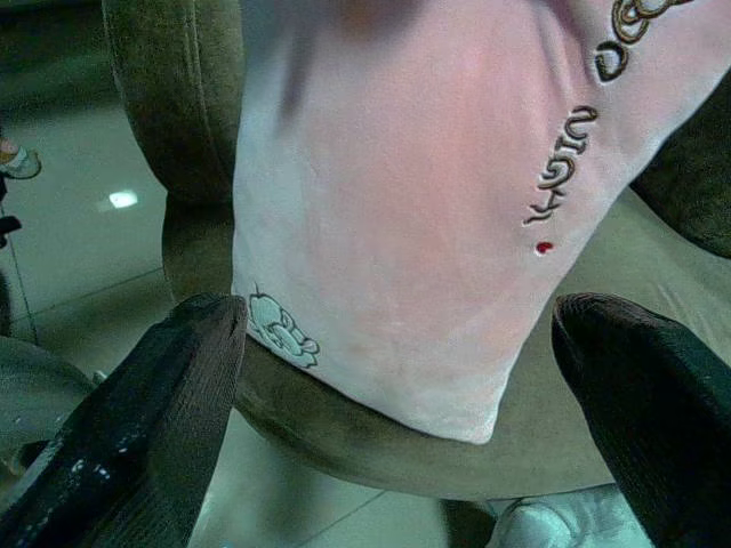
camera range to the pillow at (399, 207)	24.6 cm.
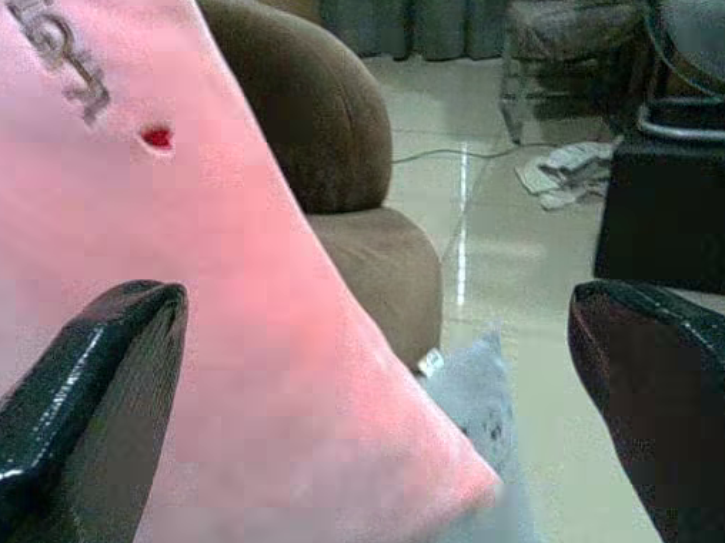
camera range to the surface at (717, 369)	7.2 cm.
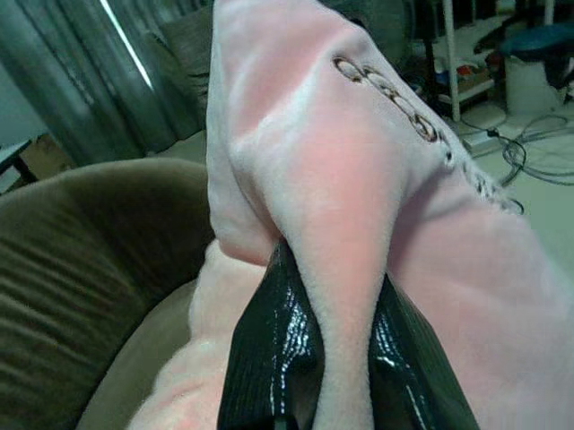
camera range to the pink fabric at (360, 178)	7.7 cm.
